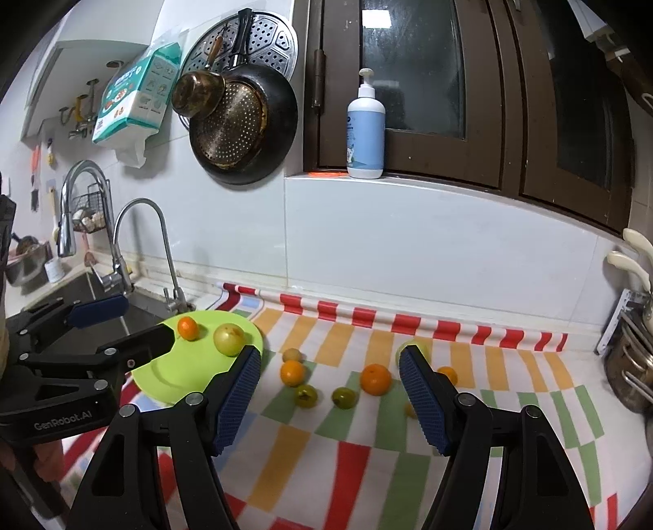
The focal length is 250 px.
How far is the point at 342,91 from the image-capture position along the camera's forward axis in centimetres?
35.6

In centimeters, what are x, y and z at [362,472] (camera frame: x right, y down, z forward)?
(3.3, 19.8, 20.3)

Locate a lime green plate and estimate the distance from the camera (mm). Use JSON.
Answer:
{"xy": [179, 367], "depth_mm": 313}

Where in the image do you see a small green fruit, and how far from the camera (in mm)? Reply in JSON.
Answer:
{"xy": [344, 398], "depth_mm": 277}

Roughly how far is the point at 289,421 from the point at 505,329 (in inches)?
14.82

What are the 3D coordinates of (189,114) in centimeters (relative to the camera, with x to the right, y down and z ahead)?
(-23.2, -27.6, 30.1)

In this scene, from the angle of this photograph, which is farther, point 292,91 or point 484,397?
point 292,91

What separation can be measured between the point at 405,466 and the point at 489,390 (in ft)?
0.587

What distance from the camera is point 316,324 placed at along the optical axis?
44.3 centimetres

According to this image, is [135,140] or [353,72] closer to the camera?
[353,72]

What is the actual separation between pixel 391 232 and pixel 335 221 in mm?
90

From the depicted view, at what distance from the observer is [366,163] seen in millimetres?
355

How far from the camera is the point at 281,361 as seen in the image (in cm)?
35.7

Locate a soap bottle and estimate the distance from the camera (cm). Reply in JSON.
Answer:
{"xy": [366, 130], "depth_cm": 32.8}

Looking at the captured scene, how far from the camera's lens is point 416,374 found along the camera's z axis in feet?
0.305

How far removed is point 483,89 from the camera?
0.920ft

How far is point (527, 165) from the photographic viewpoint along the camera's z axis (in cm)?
31.0

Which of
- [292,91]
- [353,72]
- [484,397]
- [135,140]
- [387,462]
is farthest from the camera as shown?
[135,140]

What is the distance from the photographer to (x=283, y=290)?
1.533 feet

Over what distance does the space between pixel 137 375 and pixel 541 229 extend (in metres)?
0.656

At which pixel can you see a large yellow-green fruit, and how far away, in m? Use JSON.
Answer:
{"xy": [229, 338], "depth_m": 0.330}
